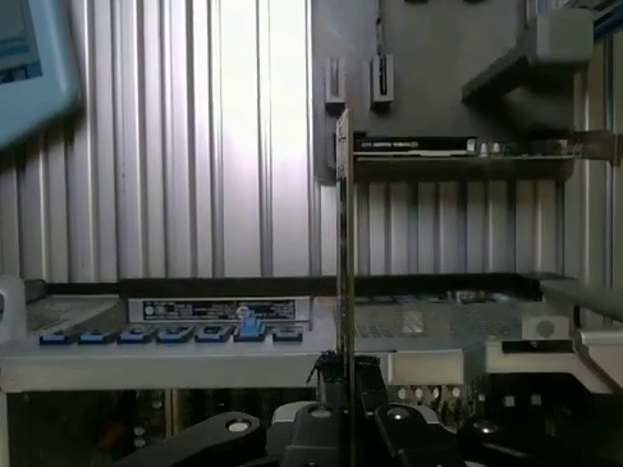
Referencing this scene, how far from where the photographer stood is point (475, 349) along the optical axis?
250 mm

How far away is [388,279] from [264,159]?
13.7 cm

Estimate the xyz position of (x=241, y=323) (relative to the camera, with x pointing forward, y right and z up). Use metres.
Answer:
(0.391, -0.055, -0.069)

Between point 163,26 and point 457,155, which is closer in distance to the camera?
point 457,155

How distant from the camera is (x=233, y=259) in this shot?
405mm

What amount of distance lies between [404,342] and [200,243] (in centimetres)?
20.6

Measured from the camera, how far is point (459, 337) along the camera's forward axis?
265 mm

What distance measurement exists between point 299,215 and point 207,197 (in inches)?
2.97

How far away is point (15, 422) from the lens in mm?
251

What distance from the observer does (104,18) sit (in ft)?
1.30

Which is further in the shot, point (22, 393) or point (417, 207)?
point (417, 207)

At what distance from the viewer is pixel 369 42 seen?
0.39 meters

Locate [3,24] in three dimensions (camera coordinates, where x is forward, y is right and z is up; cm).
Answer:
(36.0, -22.6, 15.3)

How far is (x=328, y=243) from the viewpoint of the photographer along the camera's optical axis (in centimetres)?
40.7

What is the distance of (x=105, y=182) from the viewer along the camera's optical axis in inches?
15.79

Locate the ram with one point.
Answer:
(343,233)

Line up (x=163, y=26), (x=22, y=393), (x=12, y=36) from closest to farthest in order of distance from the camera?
(x=22, y=393), (x=12, y=36), (x=163, y=26)

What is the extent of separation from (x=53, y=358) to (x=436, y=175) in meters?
0.29
